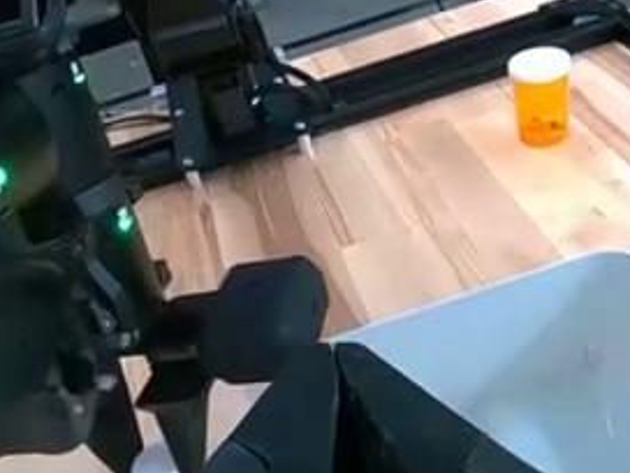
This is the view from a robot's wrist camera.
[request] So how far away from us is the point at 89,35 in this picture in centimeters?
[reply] 99.2 cm from the camera.
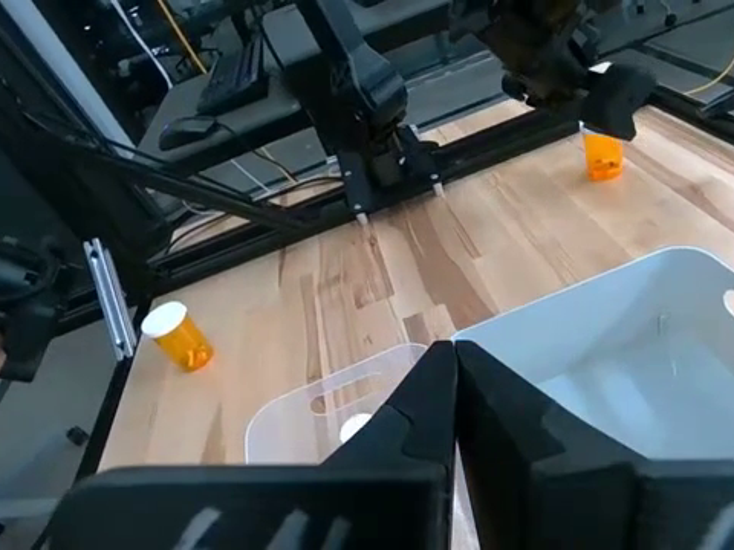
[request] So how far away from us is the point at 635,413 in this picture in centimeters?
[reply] 32.6 cm from the camera.
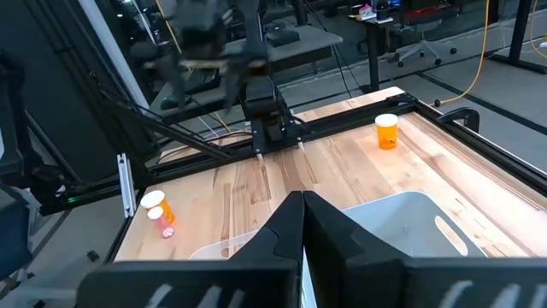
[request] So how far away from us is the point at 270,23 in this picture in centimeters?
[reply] 145.8 cm from the camera.
